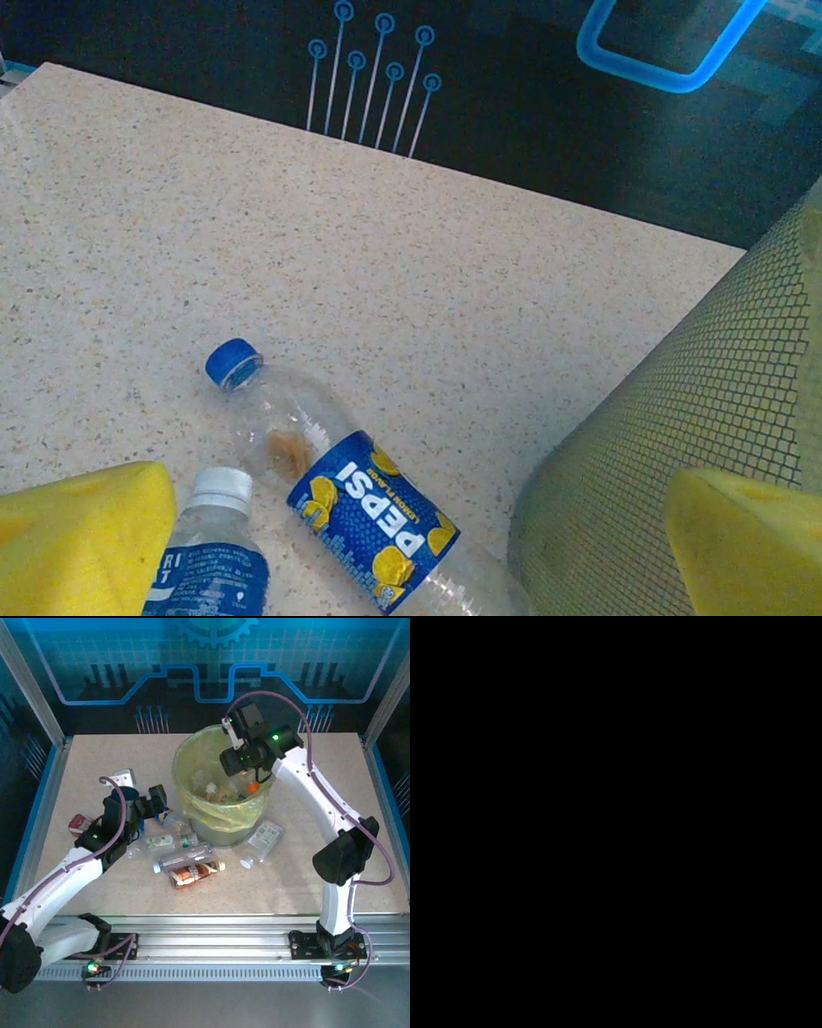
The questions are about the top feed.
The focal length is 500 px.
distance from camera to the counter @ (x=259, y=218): 0.43 m
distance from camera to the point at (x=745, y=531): 0.07 m
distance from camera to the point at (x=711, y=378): 0.17 m
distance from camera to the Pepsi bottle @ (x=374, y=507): 0.25 m
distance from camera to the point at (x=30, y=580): 0.06 m
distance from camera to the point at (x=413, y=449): 0.34 m
